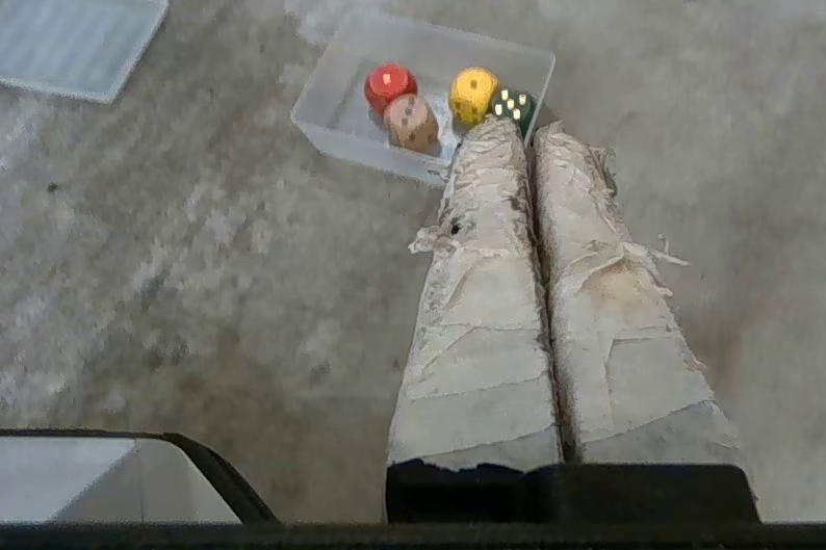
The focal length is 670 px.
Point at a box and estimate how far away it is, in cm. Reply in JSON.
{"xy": [337, 94], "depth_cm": 85.5}
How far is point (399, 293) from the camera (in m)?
0.727
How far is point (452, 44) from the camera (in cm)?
81.3
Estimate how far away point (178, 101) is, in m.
0.861
